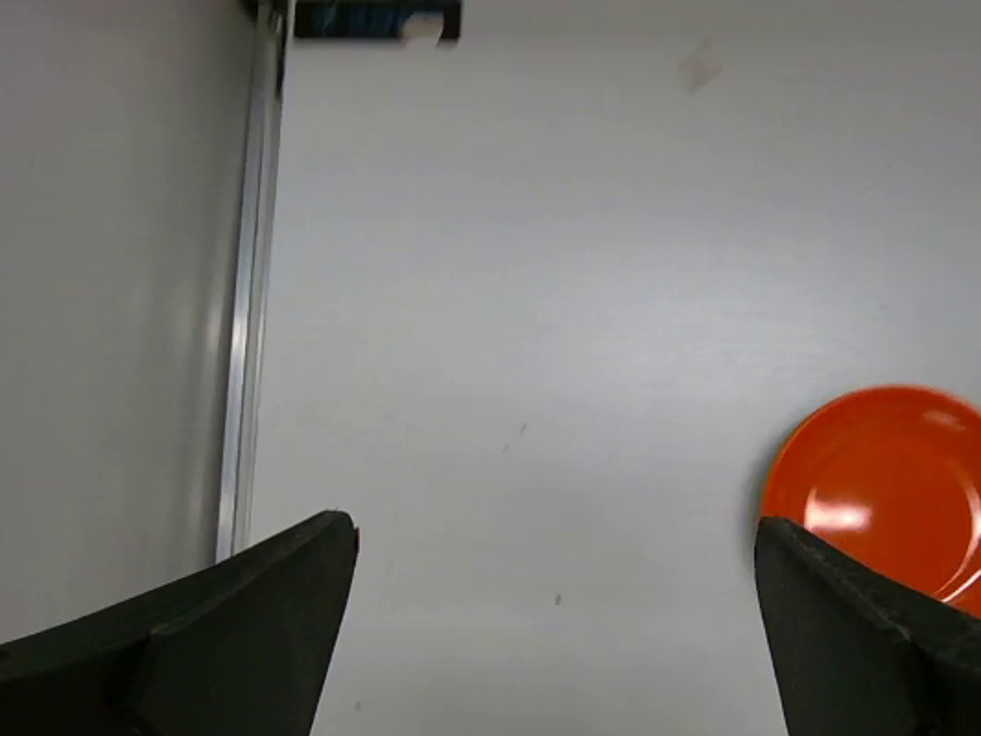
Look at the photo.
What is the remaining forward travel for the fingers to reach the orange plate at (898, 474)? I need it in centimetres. 17.3 cm
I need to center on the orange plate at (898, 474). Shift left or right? right
